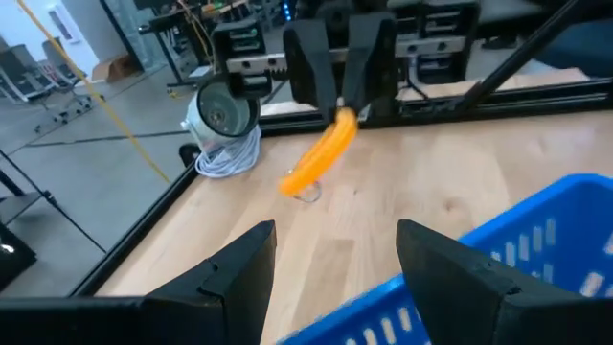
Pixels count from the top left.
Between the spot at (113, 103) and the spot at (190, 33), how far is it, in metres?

1.77

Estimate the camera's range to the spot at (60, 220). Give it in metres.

2.32

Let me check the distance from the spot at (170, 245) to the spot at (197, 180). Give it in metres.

0.17

